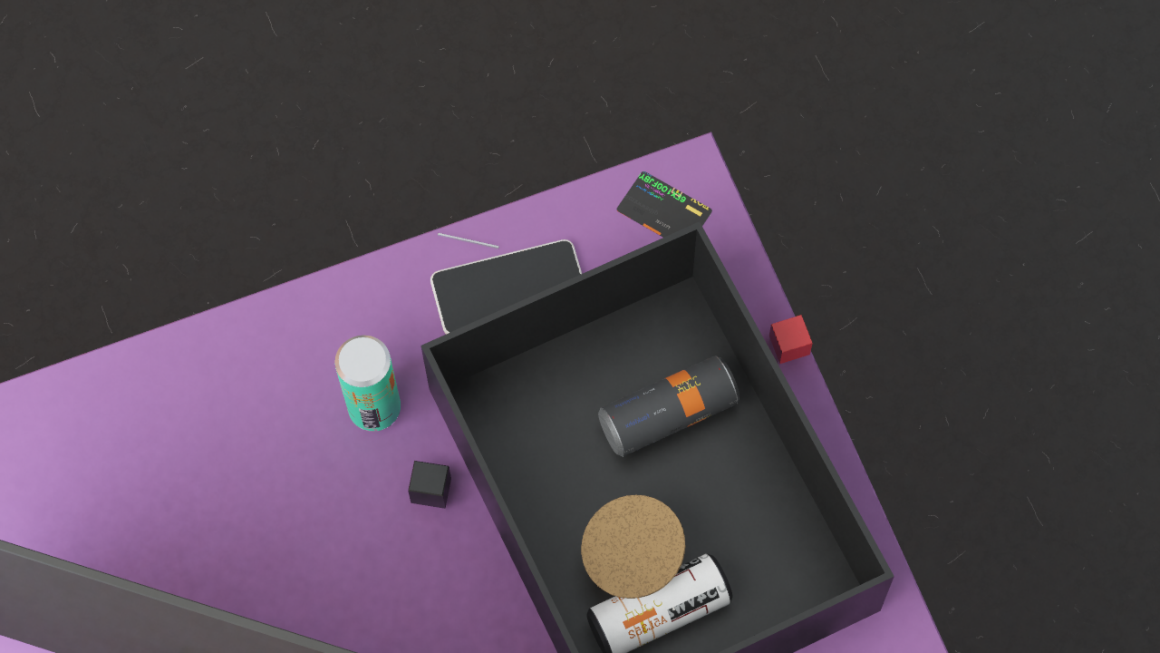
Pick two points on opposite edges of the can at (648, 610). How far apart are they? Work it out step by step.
Actual size ≈ 13.8 cm
Edges: (594, 636), (725, 575)
Apparent size = √((725 - 594)² + (636 - 575)²) = 145 px
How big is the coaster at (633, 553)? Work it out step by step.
Actual size ≈ 10.0 cm
Edges: (633, 495), (633, 598)
Apparent size = 598 - 495 = 103 px
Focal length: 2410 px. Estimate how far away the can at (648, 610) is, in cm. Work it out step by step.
Distance from the camera = focal length × actual size / apparent size = 2410 × 13.8 / 145 = 229.4 cm
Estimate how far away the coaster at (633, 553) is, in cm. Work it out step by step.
Distance from the camera = focal length × actual size / apparent size = 2410 × 10.0 / 103 = 234.0 cm
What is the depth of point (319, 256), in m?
3.471
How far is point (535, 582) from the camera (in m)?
2.239
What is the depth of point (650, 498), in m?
2.312
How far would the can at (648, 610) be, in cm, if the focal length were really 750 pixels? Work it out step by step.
Distance from the camera = focal length × actual size / apparent size = 750 × 13.8 / 145 = 71.4 cm
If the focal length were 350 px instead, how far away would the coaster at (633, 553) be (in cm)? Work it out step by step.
Distance from the camera = focal length × actual size / apparent size = 350 × 10.0 / 103 = 34.0 cm
